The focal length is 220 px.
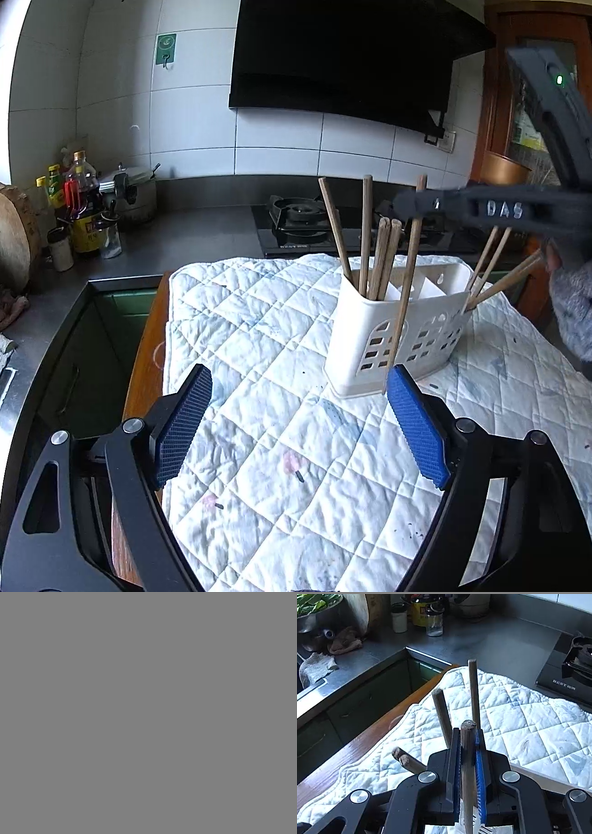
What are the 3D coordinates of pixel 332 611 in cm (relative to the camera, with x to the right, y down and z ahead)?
(-42.4, -35.3, 66.1)

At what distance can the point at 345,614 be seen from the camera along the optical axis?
0.781 meters

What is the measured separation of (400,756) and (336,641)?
748mm

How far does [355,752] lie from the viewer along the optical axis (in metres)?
0.408

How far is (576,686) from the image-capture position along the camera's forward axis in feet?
1.782

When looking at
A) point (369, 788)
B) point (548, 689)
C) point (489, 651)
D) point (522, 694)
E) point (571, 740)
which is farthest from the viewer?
point (489, 651)

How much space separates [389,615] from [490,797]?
36.59 inches

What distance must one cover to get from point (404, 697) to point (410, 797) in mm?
788

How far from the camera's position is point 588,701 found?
0.501m

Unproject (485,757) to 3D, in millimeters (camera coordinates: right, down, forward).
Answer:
(19, 20, 100)

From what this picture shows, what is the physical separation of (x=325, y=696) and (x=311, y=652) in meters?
0.329

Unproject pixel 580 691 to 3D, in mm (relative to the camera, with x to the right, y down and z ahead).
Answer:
(384, -52, 528)

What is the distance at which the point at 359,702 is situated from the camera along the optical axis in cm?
66.4

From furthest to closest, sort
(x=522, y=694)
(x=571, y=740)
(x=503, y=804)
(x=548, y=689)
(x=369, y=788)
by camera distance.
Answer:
(x=548, y=689) > (x=522, y=694) > (x=571, y=740) > (x=369, y=788) > (x=503, y=804)

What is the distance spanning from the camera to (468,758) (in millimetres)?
118

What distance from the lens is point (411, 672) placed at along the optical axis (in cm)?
79.0

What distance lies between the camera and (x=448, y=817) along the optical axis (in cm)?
7.5

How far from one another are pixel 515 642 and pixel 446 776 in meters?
0.746

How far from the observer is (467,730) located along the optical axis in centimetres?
11.2

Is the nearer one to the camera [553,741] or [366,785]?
[366,785]

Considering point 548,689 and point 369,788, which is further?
point 548,689

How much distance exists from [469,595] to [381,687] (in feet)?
1.624

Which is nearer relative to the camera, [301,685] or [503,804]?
[503,804]
